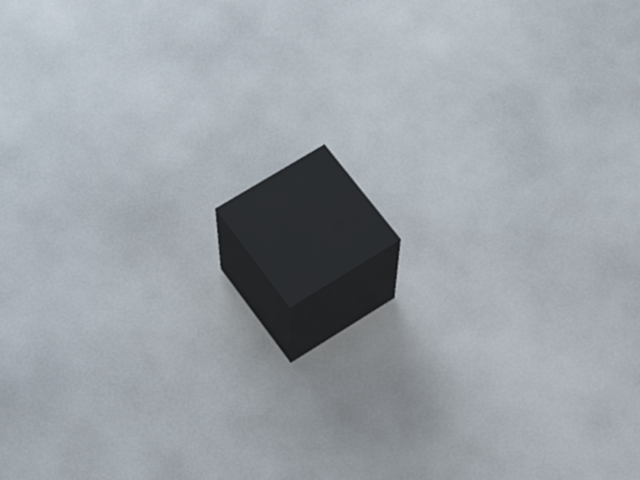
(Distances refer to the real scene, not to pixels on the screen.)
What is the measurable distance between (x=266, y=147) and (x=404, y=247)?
0.069m

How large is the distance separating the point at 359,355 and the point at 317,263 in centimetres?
5.2

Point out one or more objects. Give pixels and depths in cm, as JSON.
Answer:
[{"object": "block", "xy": [307, 252], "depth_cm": 61.0}]

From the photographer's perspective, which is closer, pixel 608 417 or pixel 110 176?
pixel 608 417

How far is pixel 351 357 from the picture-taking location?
643 mm

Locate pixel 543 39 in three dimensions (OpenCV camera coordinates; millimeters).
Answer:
(91, -81, 710)

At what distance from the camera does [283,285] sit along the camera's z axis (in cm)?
60.4

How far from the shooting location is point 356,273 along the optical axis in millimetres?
612

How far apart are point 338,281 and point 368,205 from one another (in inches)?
1.21

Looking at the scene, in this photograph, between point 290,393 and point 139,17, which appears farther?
point 139,17

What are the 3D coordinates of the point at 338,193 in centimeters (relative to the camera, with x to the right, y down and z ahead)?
(0.7, -1.7, 62.1)

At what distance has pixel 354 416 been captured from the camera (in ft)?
2.073

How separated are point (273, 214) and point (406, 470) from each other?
10.3cm

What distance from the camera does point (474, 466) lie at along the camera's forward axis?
0.623 metres

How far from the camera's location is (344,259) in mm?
609

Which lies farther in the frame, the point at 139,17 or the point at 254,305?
the point at 139,17

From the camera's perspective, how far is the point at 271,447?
2.054 ft

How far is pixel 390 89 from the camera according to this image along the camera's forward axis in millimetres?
698
